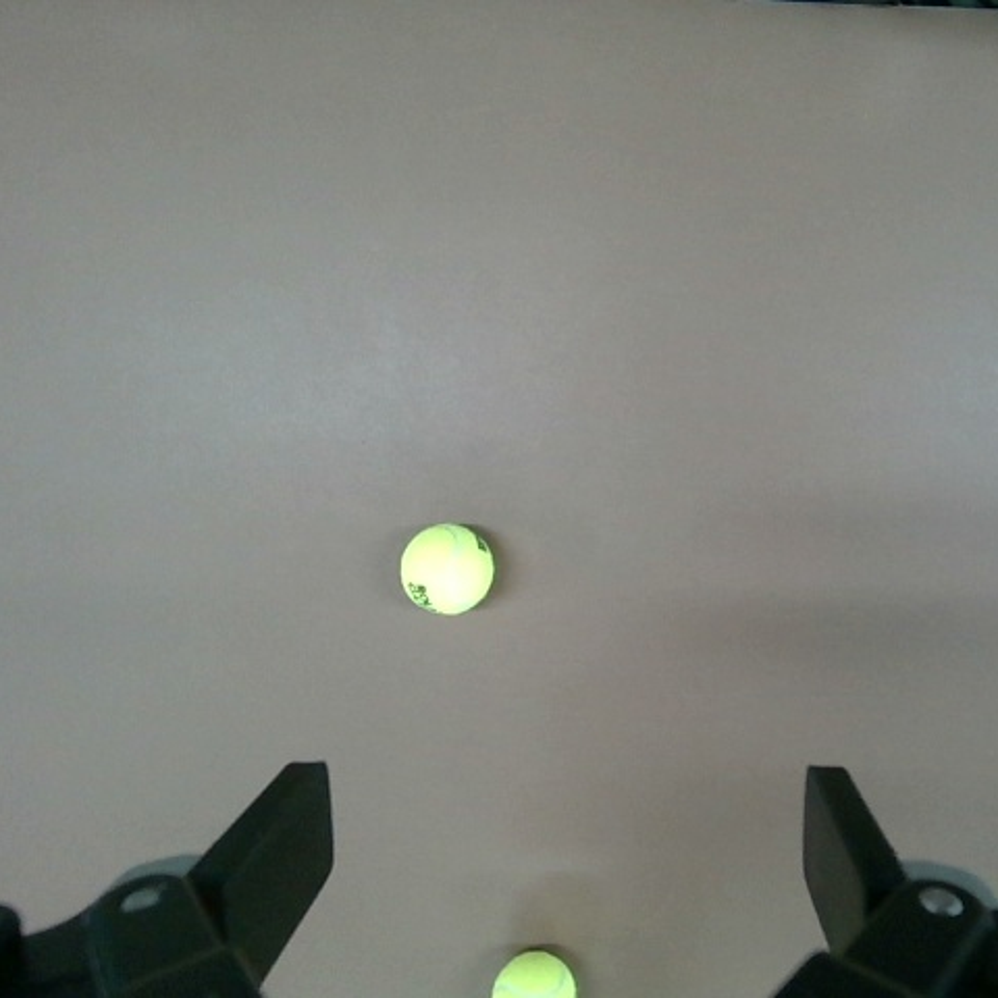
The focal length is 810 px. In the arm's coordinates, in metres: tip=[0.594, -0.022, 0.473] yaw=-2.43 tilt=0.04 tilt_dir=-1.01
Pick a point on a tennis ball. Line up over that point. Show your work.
Tennis ball: pixel (448, 570)
Where the gripper would land: (603, 556)
Offset right in the image ≈ -0.113 m
Offset up in the image ≈ -0.002 m
Image right, in the arm's axes = (cos(yaw), sin(yaw)) = (cos(-2.43), sin(-2.43)) = (-0.757, -0.653)
Image up, in the arm's axes = (-sin(yaw), cos(yaw)) = (0.653, -0.757)
Move = offset right * image right + offset up * image up = -0.113 * (-0.757, -0.653) + (-0.002) * (0.653, -0.757) = (0.084, 0.075) m
Target = tip + move = (0.594, -0.022) + (0.084, 0.075) = (0.678, 0.053) m
Length of the move = sqrt(0.084^2 + 0.075^2) = 0.113 m
Lined up before the move (within 0.02 m)? 0.113 >= 0.02, so no
